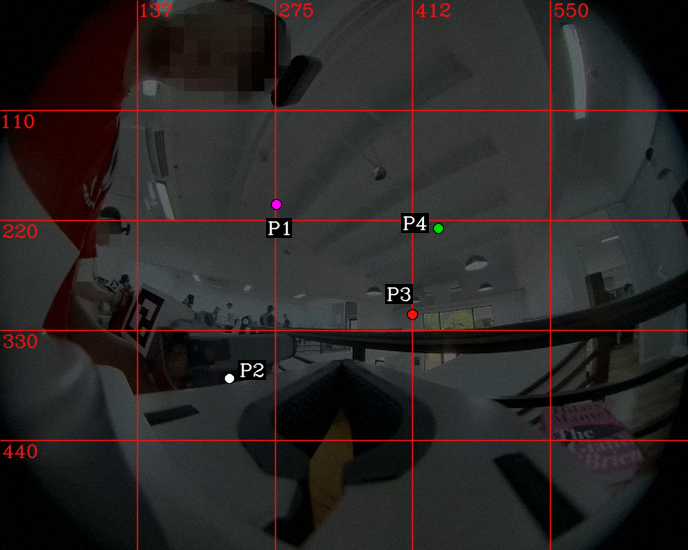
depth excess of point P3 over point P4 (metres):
3.12
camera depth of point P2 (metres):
0.11
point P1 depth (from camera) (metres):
3.22
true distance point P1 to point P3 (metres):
6.73
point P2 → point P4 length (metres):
4.70
